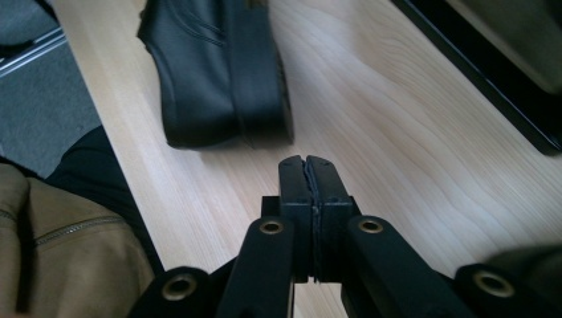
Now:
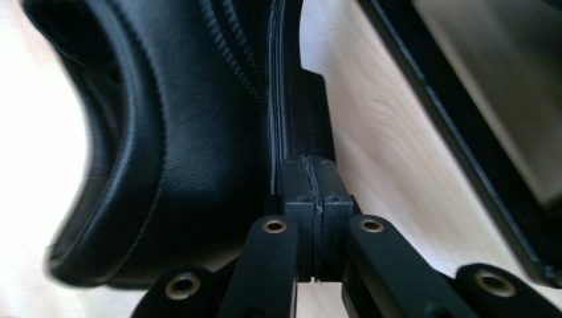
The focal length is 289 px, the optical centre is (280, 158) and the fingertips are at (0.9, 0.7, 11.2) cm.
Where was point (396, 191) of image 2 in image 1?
[410, 98]
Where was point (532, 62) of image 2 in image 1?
out of view
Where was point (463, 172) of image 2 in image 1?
[469, 79]
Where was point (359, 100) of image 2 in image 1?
[372, 39]
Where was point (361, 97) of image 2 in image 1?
[373, 37]
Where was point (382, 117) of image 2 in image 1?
[392, 48]
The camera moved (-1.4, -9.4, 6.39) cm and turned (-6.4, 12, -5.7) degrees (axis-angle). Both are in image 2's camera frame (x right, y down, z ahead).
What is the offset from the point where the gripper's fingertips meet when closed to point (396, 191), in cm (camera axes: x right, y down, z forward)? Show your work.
Same point in image 1: (410, 98)
Lens distortion: small
Without the rotation = (410, 98) rotated by (6.4, -12, 5.7) degrees = (352, 79)
Parallax in y = 79 - 191 = -112 px
Pixels from centre = 79 - 158 = -79 px
Depth = (focal length * move down - pixels from centre * move ahead) / parallax = (289 * (-9.4) - (-79) * 6.39) / (-112) = (-2716.6 - (-504.81)) / (-112) = -2211.79 / (-112) = 19.7 cm
Right of the camera = (x - centre x) * depth / focal length = (396 - 280) * 19.7 / 289 = 7.9 cm
Down from the camera = (y - centre y) * depth / focal length = (191 - 158) * 19.7 / 289 = 2.2 cm
From the fingertips = (right, down, depth) - fingertips = (7.9, 2.2, 19.7) - (0.9, 0.7, 11.2) = (7.0, 1.5, 8.5) cm
Would the fingertips close on that exact spot? no
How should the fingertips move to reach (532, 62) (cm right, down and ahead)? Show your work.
Same point in image 1: out of view, so can't triangulate
Depth ~ 21.9 cm
Right of the camera ~ 19.3 cm
Down from the camera ~ -7.3 cm
From the fingertips = (right, down, depth) - fingertips = (19.3, -7.3, 21.9) - (0.9, 0.7, 11.2) = (18.4, -8.0, 10.7) cm
Would the fingertips close on that exact spot? no
